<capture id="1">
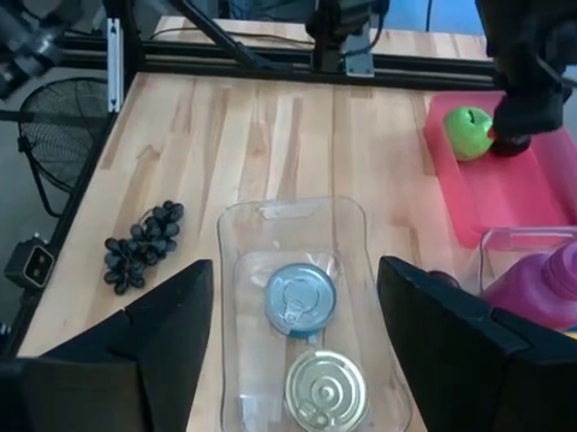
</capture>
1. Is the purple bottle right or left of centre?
right
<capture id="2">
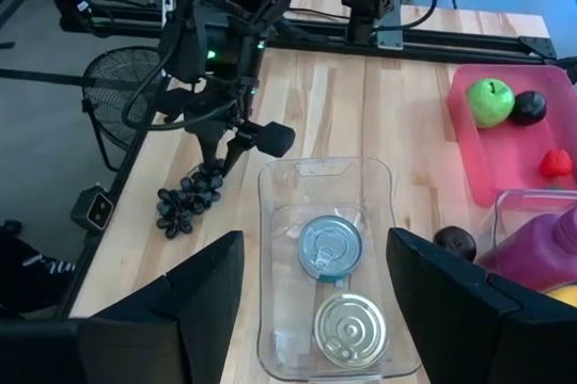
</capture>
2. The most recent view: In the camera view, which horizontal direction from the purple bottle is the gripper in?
left
